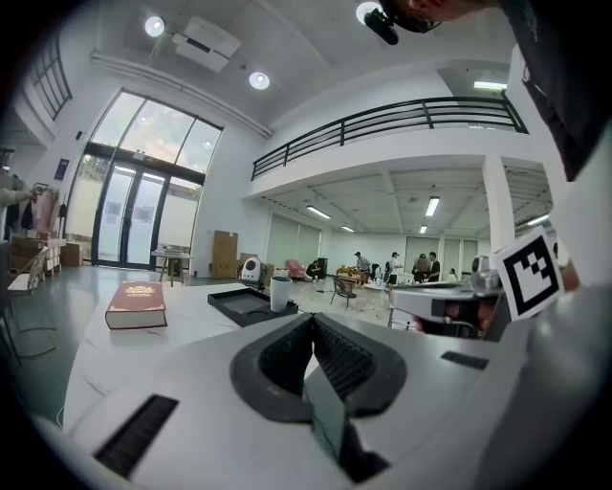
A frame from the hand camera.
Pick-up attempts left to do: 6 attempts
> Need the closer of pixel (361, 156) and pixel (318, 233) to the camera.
Pixel (361, 156)
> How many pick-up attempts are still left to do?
There are 6 attempts left to do.
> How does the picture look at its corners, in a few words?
Very dark, with a round fisheye border
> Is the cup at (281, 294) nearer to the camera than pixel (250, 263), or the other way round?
The cup at (281, 294)
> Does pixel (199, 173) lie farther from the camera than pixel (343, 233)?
Nope
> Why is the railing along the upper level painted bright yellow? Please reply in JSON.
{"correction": "The railing along the upper level is black, not bright yellow."}
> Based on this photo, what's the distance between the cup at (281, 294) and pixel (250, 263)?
2.0 m
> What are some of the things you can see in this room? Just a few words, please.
Table, book, cup, black tray, chairs, boxes, people, glass doors
